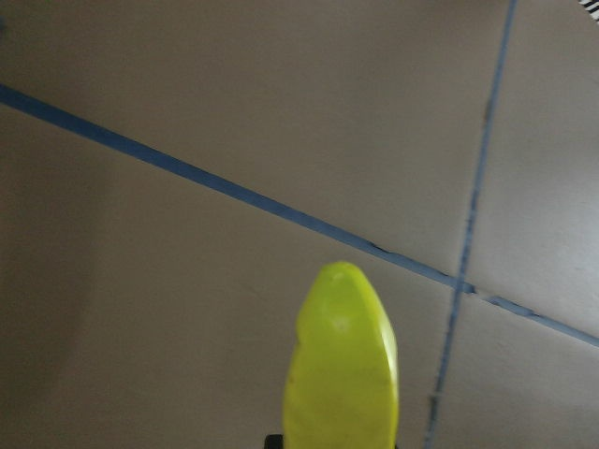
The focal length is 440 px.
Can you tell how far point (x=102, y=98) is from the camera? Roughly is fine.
Estimated at 25 centimeters.
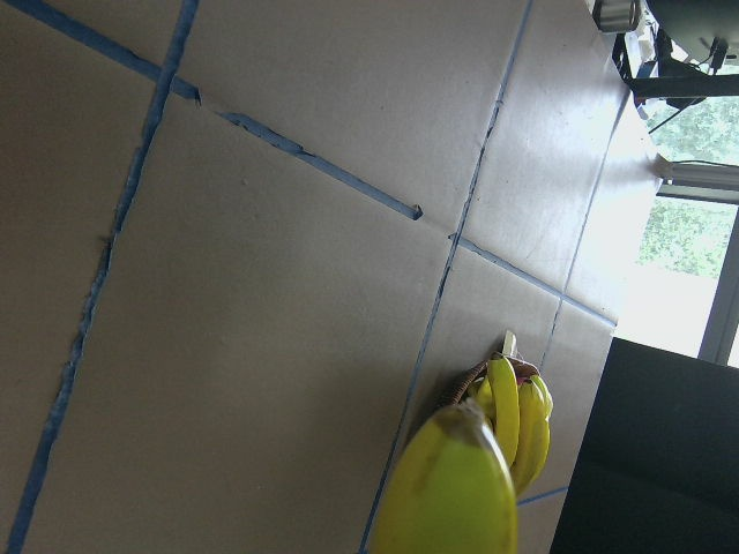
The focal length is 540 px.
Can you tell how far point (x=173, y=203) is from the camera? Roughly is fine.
Estimated at 36 centimeters.
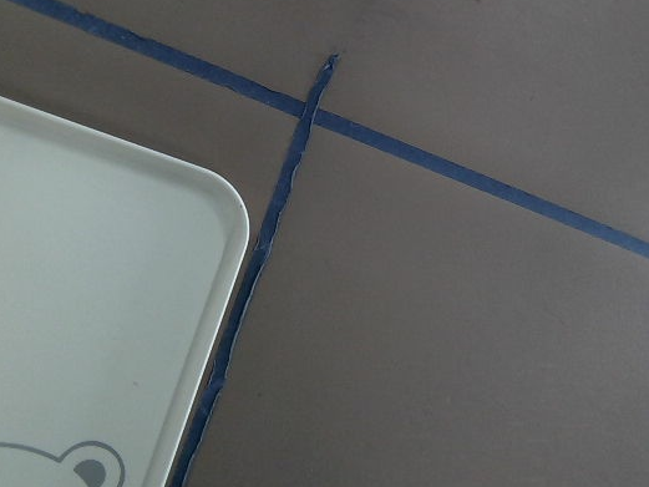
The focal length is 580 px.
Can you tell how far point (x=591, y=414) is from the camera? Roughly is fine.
Estimated at 38 centimeters.
